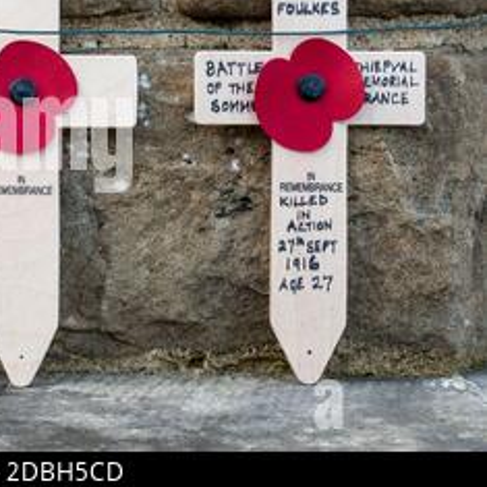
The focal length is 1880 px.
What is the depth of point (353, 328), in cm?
71.4
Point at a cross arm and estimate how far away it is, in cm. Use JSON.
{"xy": [245, 67], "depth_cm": 71.1}
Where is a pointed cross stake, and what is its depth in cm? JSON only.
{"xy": [316, 170], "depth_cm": 70.5}
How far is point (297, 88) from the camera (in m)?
0.705
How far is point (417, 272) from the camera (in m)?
0.712
